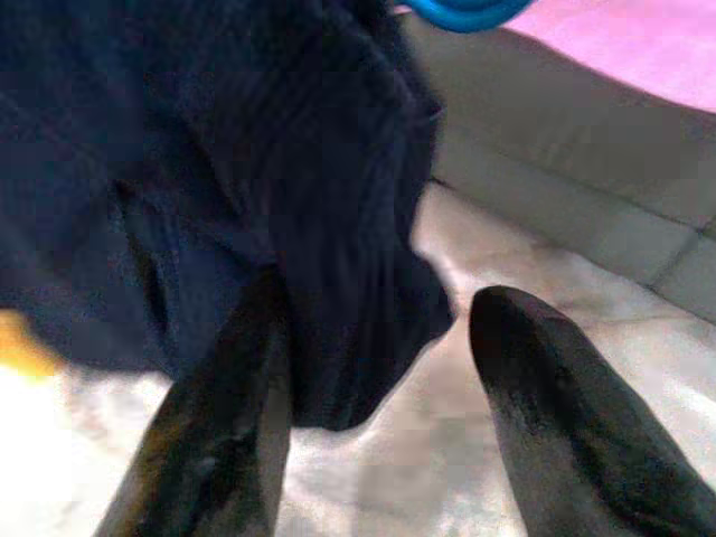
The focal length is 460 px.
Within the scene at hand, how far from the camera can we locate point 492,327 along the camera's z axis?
0.09 meters

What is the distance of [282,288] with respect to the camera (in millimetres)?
79

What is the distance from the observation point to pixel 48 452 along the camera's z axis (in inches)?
29.46

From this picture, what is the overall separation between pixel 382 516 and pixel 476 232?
1.917 ft

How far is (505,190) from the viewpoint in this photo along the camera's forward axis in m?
0.88

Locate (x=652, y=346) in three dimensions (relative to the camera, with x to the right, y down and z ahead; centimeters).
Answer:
(52.9, 14.3, 80.5)

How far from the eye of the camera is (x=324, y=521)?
0.64m

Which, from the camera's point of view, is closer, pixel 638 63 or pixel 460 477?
pixel 638 63

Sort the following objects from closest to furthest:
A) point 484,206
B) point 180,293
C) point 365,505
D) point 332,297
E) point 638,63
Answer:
point 332,297 → point 180,293 → point 638,63 → point 365,505 → point 484,206

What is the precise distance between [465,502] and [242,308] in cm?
68.5

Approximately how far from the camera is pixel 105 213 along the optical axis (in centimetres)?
10.2

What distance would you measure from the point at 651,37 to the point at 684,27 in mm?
47

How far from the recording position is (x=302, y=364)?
82mm

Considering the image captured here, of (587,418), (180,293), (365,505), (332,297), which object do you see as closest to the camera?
(587,418)

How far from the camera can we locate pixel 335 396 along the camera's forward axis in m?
0.09

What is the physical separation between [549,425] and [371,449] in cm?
68.7

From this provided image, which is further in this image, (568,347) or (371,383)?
(371,383)

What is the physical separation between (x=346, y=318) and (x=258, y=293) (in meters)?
0.02

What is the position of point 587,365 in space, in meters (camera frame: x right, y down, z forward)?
(0.034, 0.014, 0.066)

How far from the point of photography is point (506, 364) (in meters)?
0.08

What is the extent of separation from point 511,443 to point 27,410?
3.209ft

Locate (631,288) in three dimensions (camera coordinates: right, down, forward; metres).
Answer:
(0.530, 0.041, 0.871)
